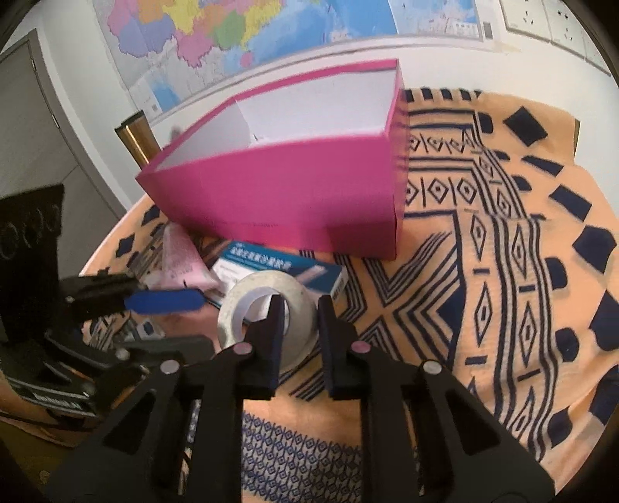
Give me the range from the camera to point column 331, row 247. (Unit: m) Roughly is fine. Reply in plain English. Point column 331, row 247 sits 0.19 m from the camera.
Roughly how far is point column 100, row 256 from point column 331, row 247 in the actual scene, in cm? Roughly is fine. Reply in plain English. The actual distance between point column 100, row 256 and point column 331, row 247 is close to 48 cm.
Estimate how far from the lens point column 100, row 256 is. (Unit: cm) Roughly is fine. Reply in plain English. The range from the camera to point column 100, row 256 is 37 cm.
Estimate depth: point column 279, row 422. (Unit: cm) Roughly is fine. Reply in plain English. Relative to the camera, point column 279, row 422 sits at a depth of 12 cm.
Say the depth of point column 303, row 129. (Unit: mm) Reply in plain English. Seen from the camera, point column 303, row 129 lies at a depth of 372 mm.
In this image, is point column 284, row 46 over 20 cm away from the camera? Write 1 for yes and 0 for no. 1
